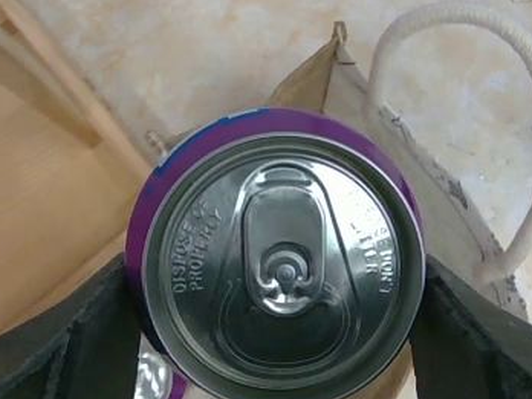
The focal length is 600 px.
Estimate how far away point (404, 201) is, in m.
0.115
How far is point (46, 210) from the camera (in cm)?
48.1
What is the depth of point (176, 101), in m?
0.501
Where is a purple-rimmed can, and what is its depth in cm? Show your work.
Position in the image: (277, 257)
Edges: (220, 119), (341, 398)
Apparent size = sqrt((341 - 220)^2 + (398 - 119)^2) = 304 px
Actual size: about 6.1 cm
Distance = focal length * actual size / apparent size = 600 * 6.1 / 304 = 12.0 cm
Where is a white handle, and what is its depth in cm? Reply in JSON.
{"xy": [447, 12], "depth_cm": 26.3}
